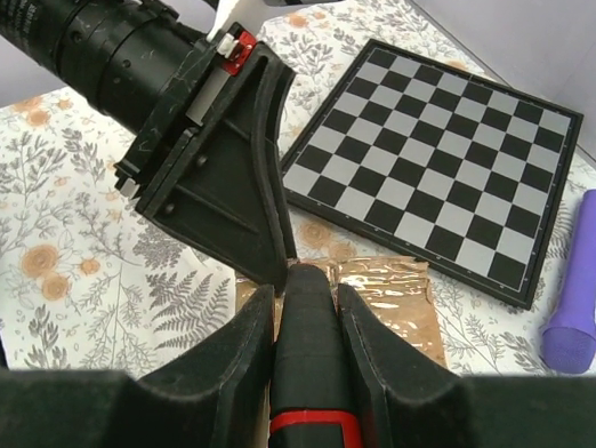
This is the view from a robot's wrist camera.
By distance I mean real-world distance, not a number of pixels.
line length pixel <424, 345> to pixel <432, 40> - 60.9 centimeters
depth to pixel <373, 170> - 53.5 centimeters
depth reading for pixel <416, 71> - 63.0 centimeters
